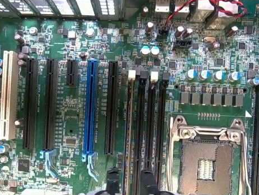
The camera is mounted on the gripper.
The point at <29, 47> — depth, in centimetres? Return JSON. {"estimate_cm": 22}
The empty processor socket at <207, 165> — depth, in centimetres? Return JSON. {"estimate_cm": 22}
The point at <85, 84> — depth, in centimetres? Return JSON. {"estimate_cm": 22}
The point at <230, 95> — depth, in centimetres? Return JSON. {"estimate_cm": 22}
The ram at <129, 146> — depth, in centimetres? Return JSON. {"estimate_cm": 21}
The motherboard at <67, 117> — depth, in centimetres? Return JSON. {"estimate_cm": 22}
